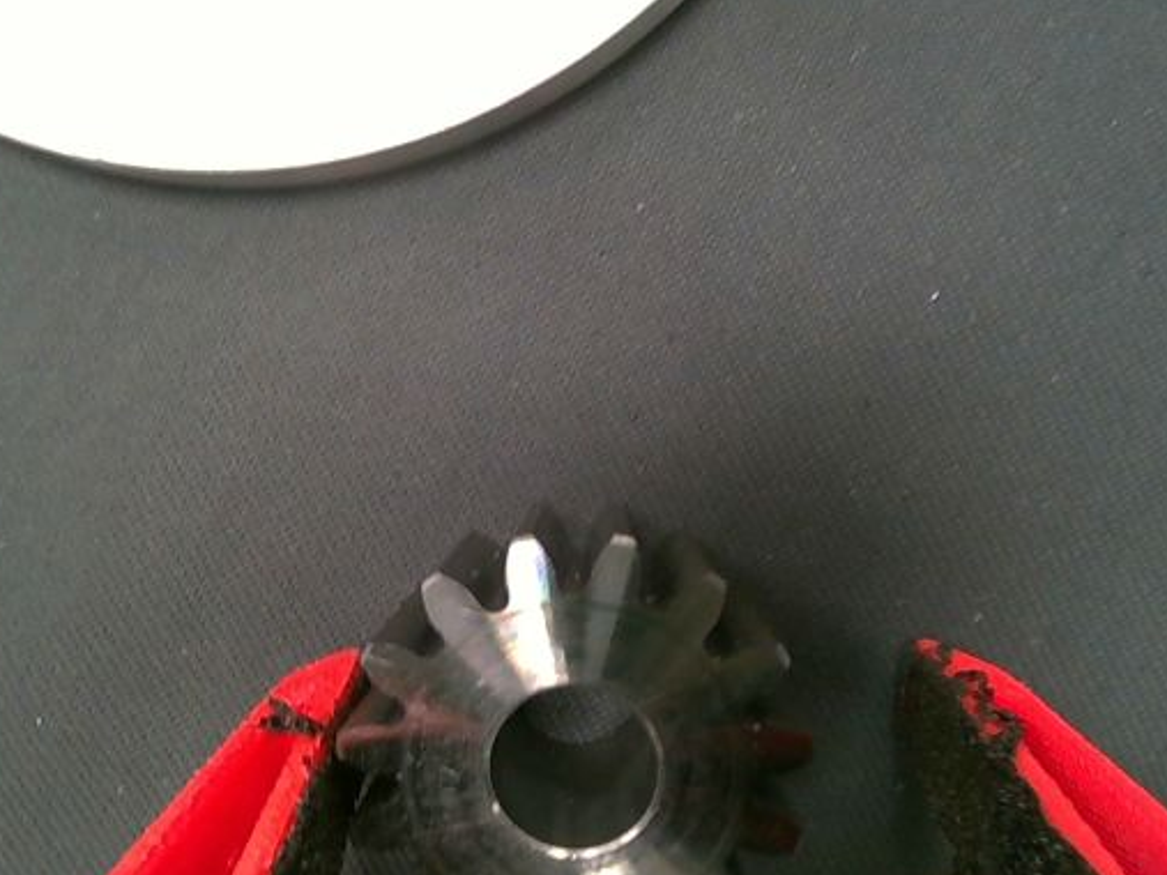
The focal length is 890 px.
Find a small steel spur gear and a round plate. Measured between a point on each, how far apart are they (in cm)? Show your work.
Small steel spur gear: at (567, 754), depth ≈ 9.0 cm
Round plate: at (245, 42), depth ≈ 9.4 cm
Offset across the image ≈ 8.3 cm
Depth offset = 9.4 − 9.0 = 0.4 cm
Straight-line distance = √(offset across the image² + depth offset²) = √(8.3² + 0.4²) = 8.3 cm
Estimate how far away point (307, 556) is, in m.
0.103
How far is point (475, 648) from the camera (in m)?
0.078
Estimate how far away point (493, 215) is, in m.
0.100
